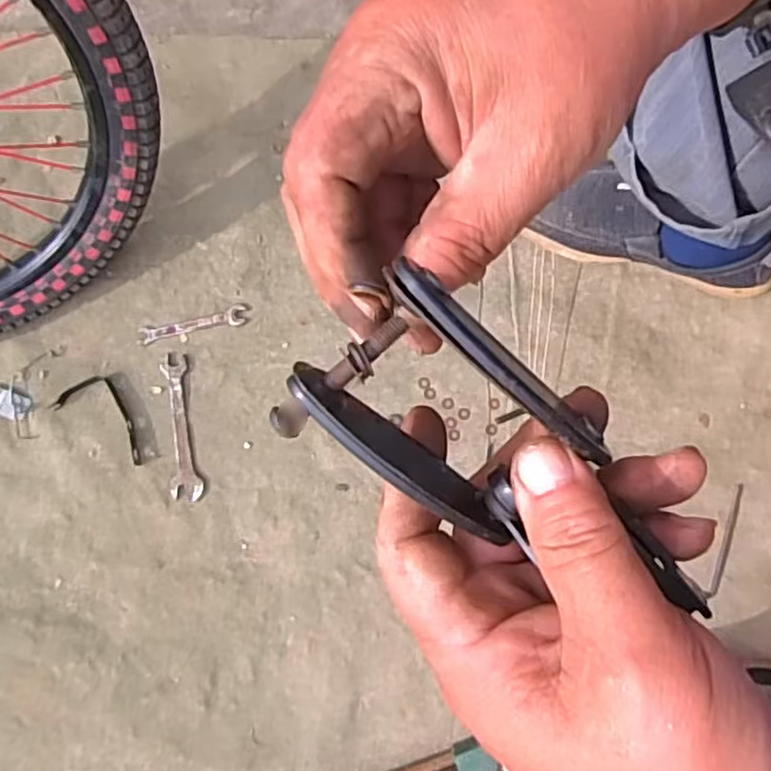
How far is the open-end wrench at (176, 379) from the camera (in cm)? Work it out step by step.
Edges: (178, 352), (190, 503)
Real size across the view ≈ 15.6 cm
Size in pixels = √((190 - 178)² + (503 - 352)²) = 151 px
Focal length ≈ 670 px
Distance = focal length × real size / size in pixels = 670 × 15.6 / 151 = 69.2 cm
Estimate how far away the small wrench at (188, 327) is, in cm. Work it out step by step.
Edges: (139, 335), (250, 312)
Real size across the view ≈ 12.0 cm
Size in pixels = √((250 - 139)² + (335 - 312)²) = 113 px
Distance = focal length × real size / size in pixels = 670 × 12.0 / 113 = 71.2 cm
